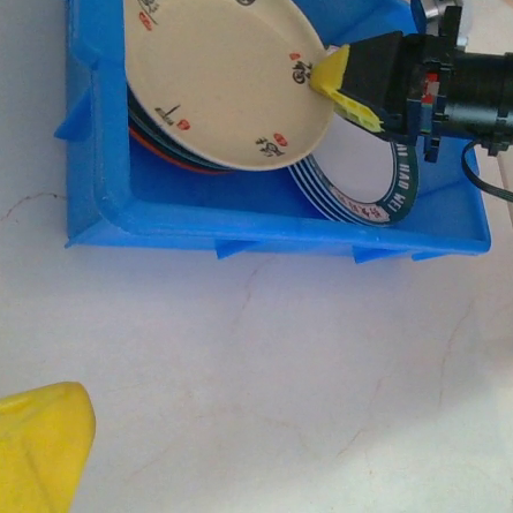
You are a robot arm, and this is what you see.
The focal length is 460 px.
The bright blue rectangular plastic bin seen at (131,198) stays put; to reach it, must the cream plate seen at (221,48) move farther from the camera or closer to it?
closer
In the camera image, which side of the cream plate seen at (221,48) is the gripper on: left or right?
right
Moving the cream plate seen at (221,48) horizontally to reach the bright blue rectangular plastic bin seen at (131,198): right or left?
left
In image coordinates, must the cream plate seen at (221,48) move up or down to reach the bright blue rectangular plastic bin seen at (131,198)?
down
